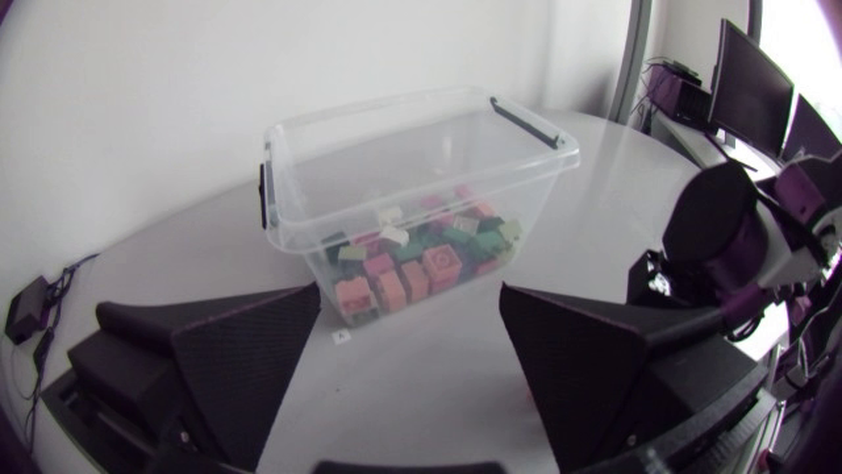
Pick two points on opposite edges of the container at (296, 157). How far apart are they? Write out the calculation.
Actual size ≈ 23.5 cm
Opposite edges: (398, 96), (447, 290)
Apparent size = √((447 - 398)² + (290 - 96)²) = 200 px
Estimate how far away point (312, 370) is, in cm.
26.8
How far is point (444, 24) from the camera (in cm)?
55.3
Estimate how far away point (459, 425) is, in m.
0.225
